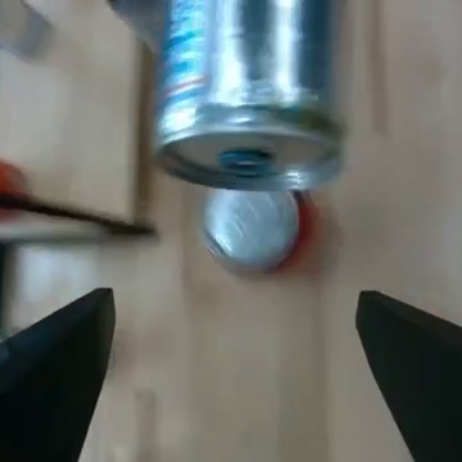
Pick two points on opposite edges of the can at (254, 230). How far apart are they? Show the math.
True span ≈ 5.8 cm
Edges: (203, 230), (309, 232)
Span in the image = √((309 - 203)² + (232 - 230)²) = 106 px
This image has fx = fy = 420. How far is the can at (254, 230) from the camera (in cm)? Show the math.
Distance = focal length × true span / span in the image = 420 × 5.8 / 106 = 23.0 cm
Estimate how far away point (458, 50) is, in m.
0.297
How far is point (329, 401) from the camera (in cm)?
30.6
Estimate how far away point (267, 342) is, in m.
0.332
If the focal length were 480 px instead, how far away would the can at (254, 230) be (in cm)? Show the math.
Distance = focal length × true span / span in the image = 480 × 5.8 / 106 = 26.3 cm
